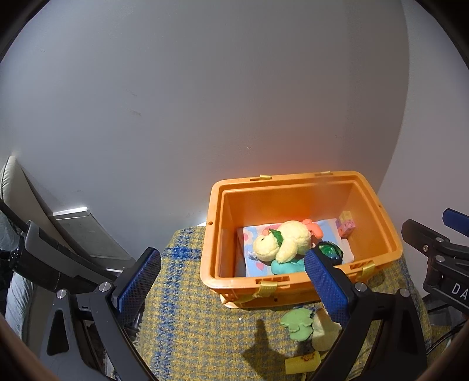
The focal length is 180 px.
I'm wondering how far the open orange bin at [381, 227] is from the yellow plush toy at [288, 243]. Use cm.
16.8 centimetres
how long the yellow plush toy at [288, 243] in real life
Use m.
0.106 metres
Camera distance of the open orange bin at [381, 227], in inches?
8.6 inches
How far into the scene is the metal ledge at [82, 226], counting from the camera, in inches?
17.2 inches
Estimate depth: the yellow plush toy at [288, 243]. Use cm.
29.2 centimetres
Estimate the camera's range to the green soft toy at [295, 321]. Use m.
0.232 metres
